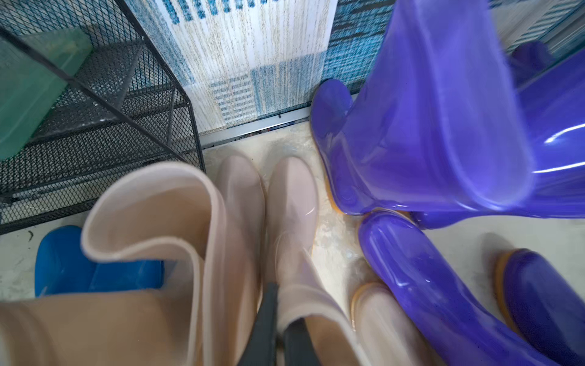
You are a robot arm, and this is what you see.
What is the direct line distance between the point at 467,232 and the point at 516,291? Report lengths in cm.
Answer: Estimated: 9.0 centimeters.
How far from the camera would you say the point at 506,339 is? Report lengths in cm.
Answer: Maybe 19.5 centimeters.
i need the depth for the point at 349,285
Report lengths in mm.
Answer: The point at 349,285 sits about 328 millimeters away.
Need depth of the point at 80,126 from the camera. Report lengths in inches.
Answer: Maybe 5.3 inches.
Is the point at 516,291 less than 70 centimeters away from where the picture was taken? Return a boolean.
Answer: true
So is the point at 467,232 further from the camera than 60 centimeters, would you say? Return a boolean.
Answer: false
